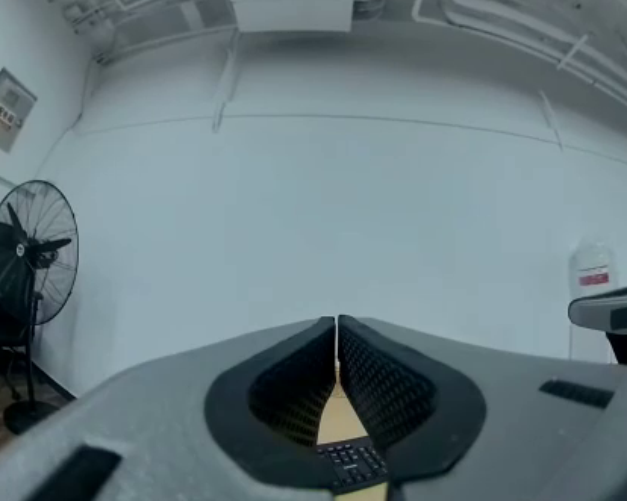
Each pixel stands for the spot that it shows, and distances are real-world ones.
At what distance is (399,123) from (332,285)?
1.056m

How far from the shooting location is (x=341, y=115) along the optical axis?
1.250 meters

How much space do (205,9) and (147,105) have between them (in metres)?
1.009

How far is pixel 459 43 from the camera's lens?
52.05 inches

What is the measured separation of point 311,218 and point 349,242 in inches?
9.02

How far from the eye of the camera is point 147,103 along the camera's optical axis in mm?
1376

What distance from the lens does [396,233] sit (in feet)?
3.692

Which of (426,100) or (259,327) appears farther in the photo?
(426,100)

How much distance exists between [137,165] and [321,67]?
4.937 ft

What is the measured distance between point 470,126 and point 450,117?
153mm

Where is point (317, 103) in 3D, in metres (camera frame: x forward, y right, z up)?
(1.276, 0.017, 0.941)

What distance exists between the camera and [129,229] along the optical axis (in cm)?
122.3

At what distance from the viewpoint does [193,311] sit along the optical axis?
1.133 m

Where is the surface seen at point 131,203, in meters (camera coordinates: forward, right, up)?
(1.248, -1.182, 0.253)

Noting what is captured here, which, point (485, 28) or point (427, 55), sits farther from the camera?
point (427, 55)

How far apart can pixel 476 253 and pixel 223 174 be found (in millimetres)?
1485

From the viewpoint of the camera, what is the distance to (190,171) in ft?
4.105

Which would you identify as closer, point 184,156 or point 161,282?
point 161,282

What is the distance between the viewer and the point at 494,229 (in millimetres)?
1090

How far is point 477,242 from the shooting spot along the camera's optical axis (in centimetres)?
108.8

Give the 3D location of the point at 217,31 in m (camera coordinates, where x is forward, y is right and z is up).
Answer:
(1.332, -0.877, 1.831)
